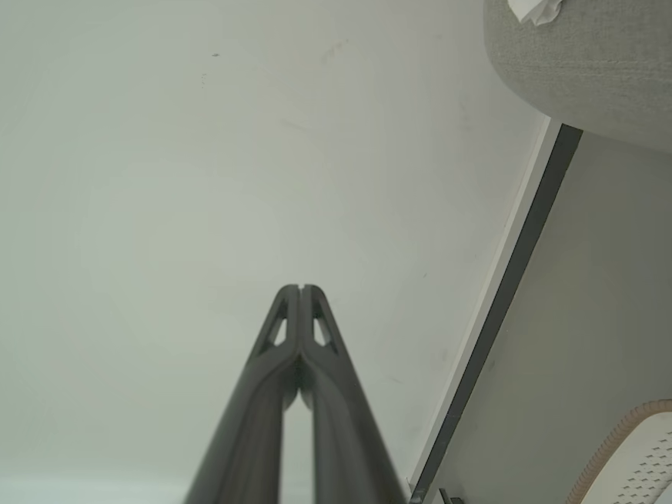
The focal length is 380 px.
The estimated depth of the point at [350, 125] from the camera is 59 centimetres.
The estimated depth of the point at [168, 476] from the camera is 93 centimetres.
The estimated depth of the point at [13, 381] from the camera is 72 centimetres.
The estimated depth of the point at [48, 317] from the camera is 67 centimetres.
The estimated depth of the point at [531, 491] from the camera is 68 centimetres.
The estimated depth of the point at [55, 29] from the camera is 48 centimetres.
